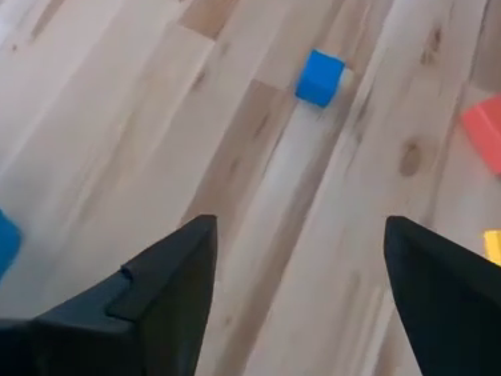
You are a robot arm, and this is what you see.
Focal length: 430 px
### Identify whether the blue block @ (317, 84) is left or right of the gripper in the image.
right

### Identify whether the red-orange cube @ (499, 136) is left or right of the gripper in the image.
right

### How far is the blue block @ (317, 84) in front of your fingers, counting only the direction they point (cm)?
about 25.4 centimetres

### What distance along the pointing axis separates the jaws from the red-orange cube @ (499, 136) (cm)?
about 25.0 centimetres

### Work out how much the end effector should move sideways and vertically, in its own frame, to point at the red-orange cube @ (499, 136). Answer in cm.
right by 18.1 centimetres, down by 4.7 centimetres

